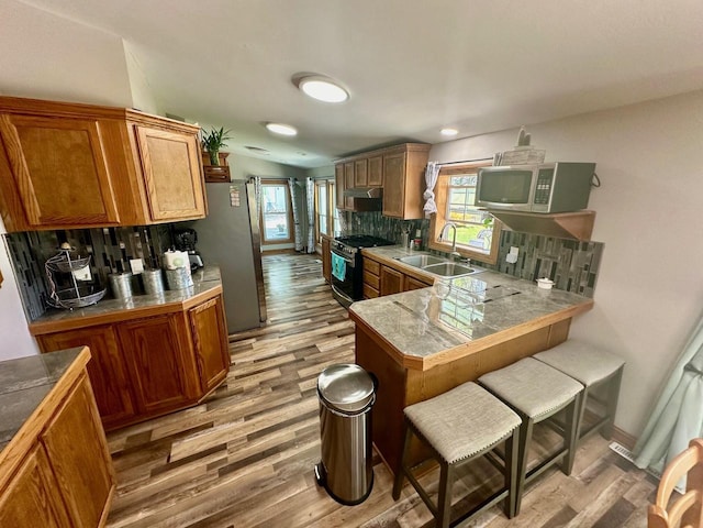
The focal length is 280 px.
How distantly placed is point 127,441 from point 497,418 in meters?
2.38

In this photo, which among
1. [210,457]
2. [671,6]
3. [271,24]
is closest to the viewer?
[671,6]

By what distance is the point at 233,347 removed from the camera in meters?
3.07

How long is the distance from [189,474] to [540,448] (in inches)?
89.5

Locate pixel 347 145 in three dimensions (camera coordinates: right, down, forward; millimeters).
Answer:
(-53, -1629, 3814)

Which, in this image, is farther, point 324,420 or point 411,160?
point 411,160

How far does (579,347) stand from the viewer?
1.90 metres

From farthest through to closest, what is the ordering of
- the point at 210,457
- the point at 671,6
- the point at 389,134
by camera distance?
the point at 389,134 > the point at 210,457 > the point at 671,6

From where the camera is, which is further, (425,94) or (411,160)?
(411,160)

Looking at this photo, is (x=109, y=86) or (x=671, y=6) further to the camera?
(x=109, y=86)

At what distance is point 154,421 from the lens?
209 centimetres

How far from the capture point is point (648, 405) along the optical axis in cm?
177

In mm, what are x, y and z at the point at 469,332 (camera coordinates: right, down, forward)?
(640, 372, 1499)

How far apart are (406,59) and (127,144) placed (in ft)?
5.90

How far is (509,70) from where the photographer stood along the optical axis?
147 cm

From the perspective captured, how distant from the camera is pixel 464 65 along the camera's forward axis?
4.90 ft

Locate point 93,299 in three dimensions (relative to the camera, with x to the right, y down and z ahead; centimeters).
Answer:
(-181, 25, 194)

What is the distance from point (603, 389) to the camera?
2.01 meters

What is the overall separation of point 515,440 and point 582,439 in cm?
89

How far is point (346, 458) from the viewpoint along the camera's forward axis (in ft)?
4.82

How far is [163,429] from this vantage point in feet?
6.64

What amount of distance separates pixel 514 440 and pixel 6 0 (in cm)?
340

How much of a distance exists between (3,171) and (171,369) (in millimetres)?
1540
